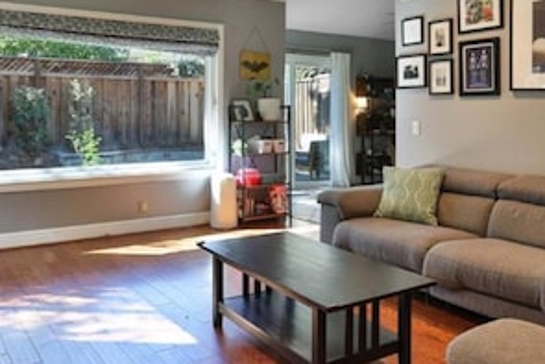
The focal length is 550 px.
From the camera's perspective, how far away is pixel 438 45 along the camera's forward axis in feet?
13.7

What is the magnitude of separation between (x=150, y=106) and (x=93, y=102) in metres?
0.56

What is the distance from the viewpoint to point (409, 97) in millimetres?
4514

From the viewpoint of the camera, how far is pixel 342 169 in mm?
8397

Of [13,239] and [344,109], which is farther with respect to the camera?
[344,109]

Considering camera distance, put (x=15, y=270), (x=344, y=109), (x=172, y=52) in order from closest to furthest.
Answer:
(x=15, y=270)
(x=172, y=52)
(x=344, y=109)

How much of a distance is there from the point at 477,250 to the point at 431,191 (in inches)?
31.9

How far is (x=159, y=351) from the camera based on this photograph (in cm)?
292

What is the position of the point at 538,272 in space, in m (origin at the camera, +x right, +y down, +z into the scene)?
(1.31, 0.43, 2.76)

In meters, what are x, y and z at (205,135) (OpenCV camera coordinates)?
(-0.69, -0.50, 5.84)

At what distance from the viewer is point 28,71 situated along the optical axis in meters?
4.87

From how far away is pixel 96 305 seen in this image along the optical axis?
354cm

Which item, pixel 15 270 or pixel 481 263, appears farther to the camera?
pixel 15 270

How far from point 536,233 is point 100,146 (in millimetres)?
3859

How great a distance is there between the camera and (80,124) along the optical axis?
5.21m

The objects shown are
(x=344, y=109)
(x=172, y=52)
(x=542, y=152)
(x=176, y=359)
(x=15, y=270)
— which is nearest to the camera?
(x=176, y=359)

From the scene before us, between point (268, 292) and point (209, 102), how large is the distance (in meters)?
2.94

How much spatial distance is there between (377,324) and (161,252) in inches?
97.5

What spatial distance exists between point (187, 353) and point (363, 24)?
20.3ft

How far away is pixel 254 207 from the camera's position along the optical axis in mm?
5890

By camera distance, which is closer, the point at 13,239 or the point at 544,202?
the point at 544,202

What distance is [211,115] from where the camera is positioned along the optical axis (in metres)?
5.78

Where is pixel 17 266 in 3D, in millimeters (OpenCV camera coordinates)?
(-1894, 608, 4344)
